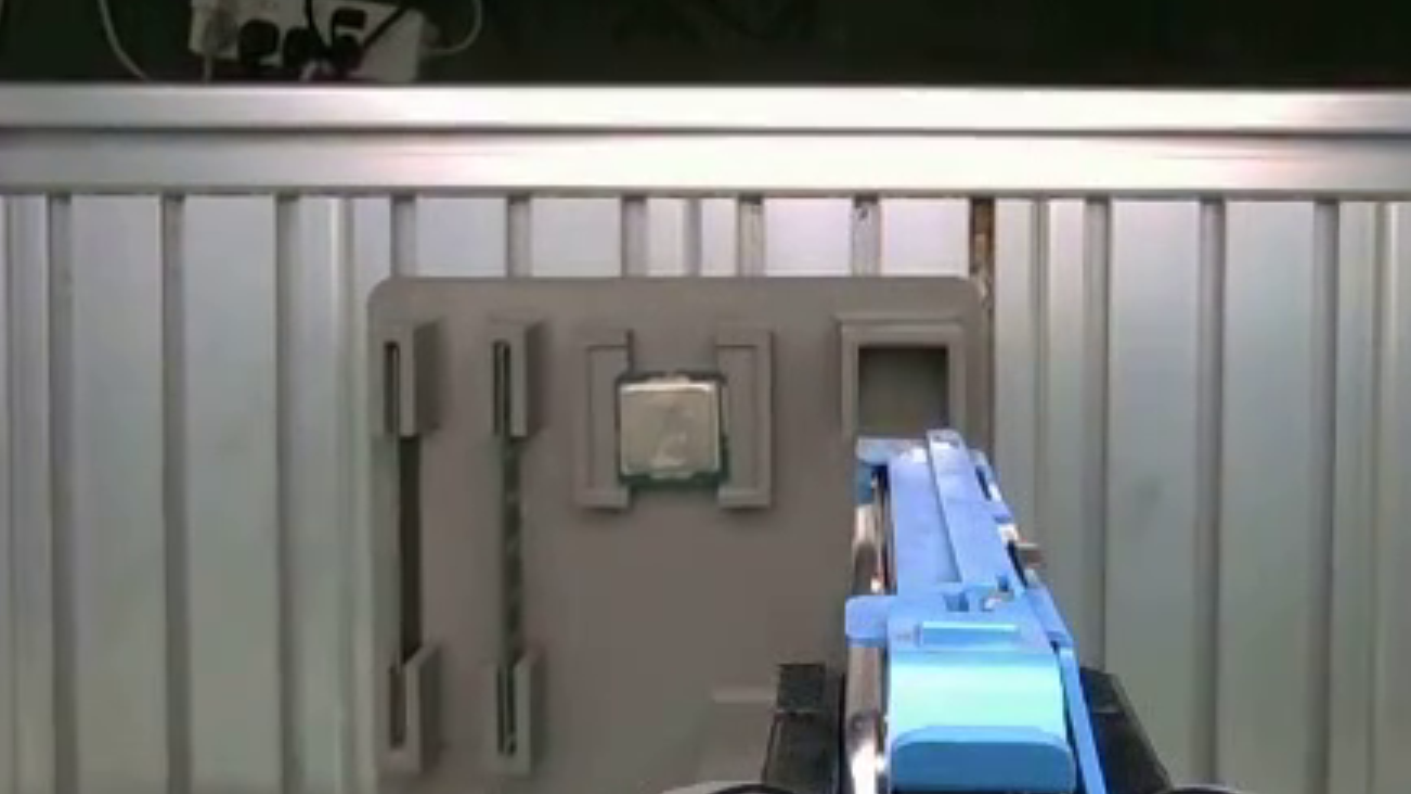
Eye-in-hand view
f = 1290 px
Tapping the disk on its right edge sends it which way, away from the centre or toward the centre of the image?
Toward the centre.

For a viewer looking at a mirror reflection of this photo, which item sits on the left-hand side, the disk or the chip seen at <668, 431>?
The disk.

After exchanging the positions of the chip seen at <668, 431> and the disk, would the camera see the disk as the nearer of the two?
No.

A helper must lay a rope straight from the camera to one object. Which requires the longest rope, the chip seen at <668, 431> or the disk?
The chip.

